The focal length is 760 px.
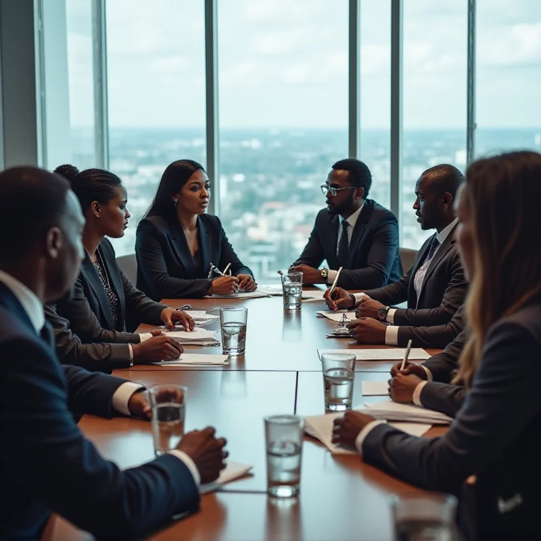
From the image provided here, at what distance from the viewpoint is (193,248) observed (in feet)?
15.9

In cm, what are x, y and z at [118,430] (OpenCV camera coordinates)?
(-38, 40, 189)

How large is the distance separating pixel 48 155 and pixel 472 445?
193 inches

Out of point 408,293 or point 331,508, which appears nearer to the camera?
point 331,508

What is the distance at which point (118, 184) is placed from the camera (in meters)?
3.48

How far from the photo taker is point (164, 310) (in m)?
3.40

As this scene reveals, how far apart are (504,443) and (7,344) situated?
90 cm

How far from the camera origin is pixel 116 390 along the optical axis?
2.02m

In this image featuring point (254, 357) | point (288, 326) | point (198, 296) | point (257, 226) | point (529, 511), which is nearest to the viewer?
point (529, 511)

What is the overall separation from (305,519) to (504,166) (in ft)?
2.52

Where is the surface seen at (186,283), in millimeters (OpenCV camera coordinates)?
(-470, 70, 4301)

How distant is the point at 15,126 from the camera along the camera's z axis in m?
5.56

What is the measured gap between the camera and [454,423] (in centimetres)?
149

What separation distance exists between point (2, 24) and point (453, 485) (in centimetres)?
508

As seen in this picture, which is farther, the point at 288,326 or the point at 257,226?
the point at 257,226

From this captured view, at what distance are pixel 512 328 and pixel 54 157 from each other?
4.97 m

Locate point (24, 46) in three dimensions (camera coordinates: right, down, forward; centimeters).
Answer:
(-178, -161, 551)

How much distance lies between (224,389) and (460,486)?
937 mm

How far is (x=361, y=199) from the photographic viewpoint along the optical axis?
5.16m

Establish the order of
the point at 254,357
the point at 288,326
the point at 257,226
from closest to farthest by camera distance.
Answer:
the point at 254,357
the point at 288,326
the point at 257,226

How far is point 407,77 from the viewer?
638 cm

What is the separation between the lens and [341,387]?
2.03 metres

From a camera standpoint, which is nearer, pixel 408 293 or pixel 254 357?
pixel 254 357
